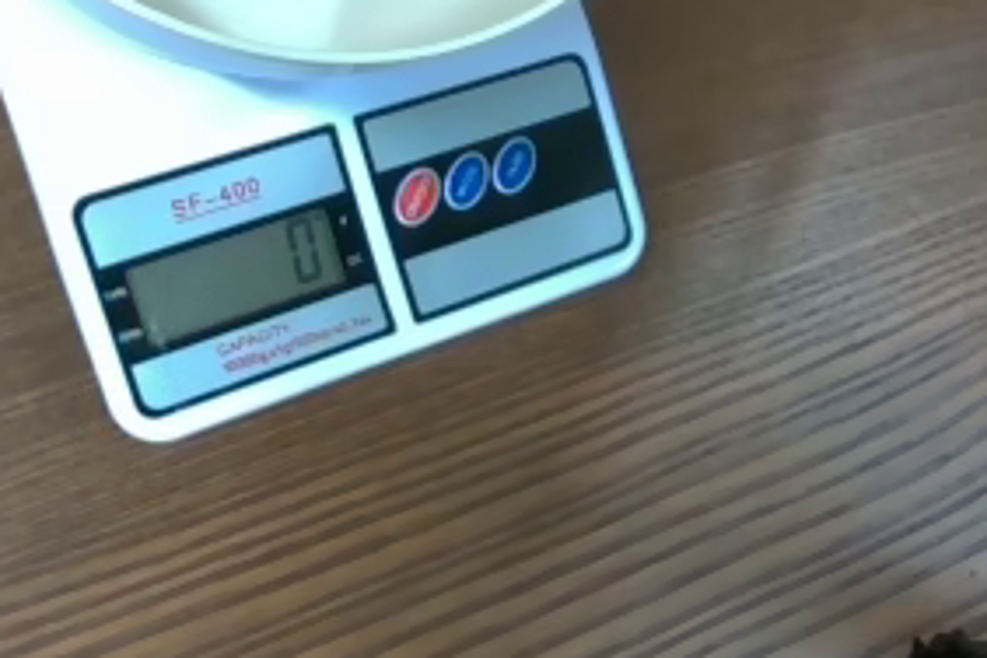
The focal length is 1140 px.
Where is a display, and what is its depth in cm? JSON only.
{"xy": [250, 271], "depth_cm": 28.2}
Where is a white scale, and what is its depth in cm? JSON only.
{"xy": [306, 225], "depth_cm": 28.6}
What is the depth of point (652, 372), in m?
0.33
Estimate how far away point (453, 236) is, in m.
0.30
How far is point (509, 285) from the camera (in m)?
0.30
